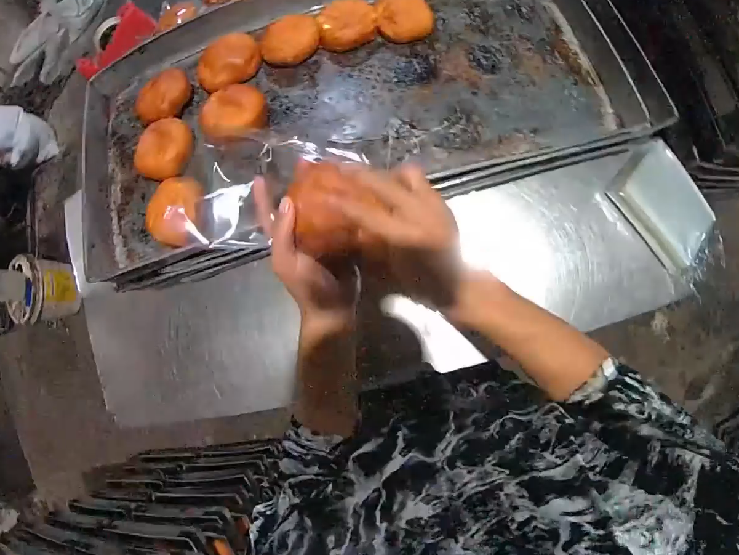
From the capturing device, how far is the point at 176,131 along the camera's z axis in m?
0.429

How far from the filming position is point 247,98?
17.58 inches

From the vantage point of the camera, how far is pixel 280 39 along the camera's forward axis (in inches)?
18.27

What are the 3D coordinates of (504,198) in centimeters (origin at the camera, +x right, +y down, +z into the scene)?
(21.0, -12.5, 56.0)

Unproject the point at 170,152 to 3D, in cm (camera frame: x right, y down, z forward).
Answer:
(-26.5, -16.3, 43.0)

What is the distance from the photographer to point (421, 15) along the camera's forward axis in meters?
0.455

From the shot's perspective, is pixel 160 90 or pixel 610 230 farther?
pixel 610 230

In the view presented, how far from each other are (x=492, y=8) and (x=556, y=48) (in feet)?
0.408

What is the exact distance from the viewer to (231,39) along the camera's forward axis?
17.57 inches

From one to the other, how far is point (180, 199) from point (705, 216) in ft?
2.723

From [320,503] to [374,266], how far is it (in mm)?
220

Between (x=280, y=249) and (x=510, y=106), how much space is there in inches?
15.40

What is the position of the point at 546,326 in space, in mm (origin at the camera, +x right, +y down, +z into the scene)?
(155, 44, 308)

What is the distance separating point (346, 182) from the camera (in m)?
0.295

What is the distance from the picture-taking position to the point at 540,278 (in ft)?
1.812

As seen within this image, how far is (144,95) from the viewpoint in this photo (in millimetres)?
445

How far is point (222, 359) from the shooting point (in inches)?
23.97

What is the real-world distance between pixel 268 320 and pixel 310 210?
1.156ft

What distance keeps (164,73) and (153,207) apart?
8.24 inches
